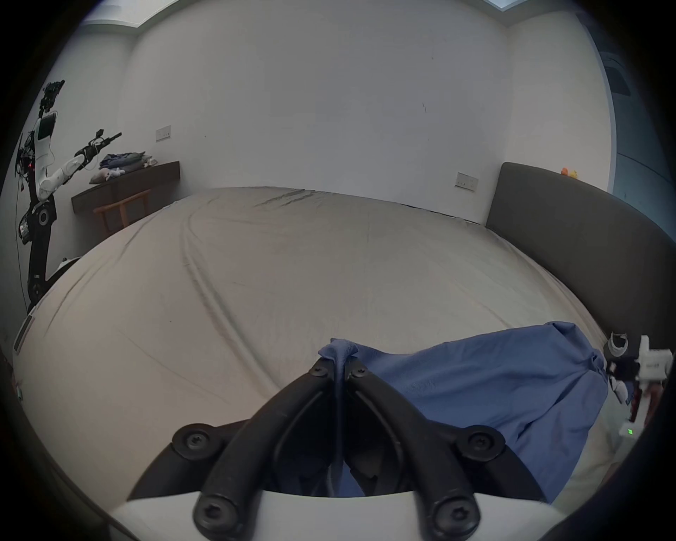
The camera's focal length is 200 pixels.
distance camera the surface at [224, 161]
Answer in cm. A rough figure will do. Tell me briefly.
Depth: 104 centimeters.

Guess how far the surface at [444, 262] is from the lens. Answer in cm. A rough figure will do. Tell me briefly.
54 centimeters or so.

Depth estimate for the surface at [198, 396], please. Answer in cm. A rough figure will do. Tell me briefly.
Close to 17 centimeters.

Find the depth of the surface at [372, 132]. Answer in cm. A rough figure will do. Tell me briefly.
96 centimeters from the camera.

